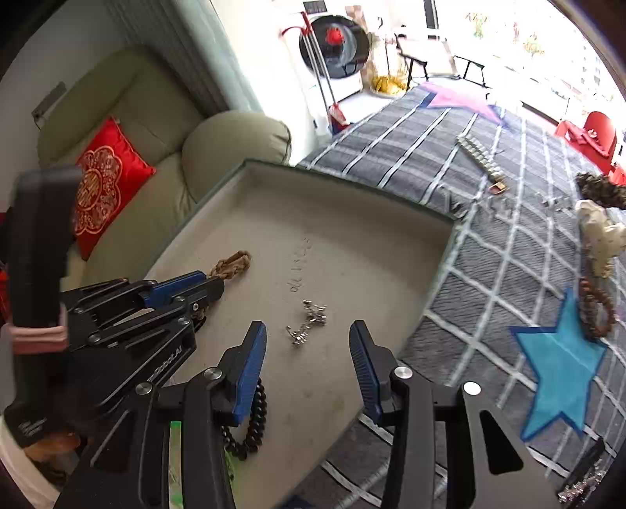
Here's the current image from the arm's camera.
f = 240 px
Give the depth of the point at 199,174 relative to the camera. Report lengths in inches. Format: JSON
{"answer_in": 17.3}
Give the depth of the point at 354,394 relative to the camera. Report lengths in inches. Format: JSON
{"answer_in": 5.0}
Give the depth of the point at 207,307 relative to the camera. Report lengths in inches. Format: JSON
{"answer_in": 7.2}
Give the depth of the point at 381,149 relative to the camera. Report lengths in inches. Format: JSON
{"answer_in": 9.2}
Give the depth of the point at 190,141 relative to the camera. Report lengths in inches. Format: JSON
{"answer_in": 23.5}
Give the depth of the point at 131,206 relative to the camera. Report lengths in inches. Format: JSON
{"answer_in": 21.1}
